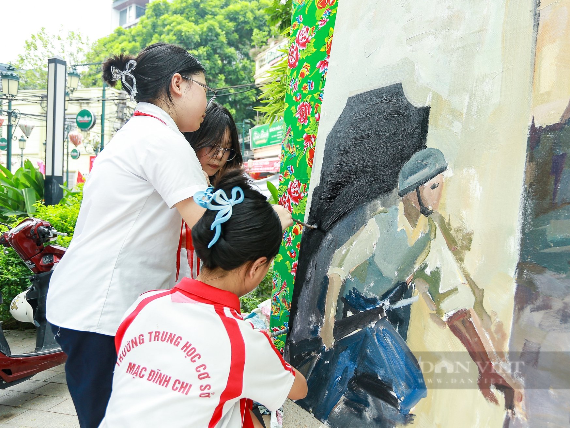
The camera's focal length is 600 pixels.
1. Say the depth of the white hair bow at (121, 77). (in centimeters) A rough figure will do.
approx. 148 centimeters
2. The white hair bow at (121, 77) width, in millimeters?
approx. 63 millimeters
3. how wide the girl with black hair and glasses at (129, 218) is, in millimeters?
approx. 476 millimeters
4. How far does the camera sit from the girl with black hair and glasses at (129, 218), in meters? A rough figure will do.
approx. 1.37 meters
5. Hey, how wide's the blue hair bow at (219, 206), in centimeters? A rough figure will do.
approx. 8 centimeters
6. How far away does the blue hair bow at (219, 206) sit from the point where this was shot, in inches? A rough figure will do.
approx. 47 inches
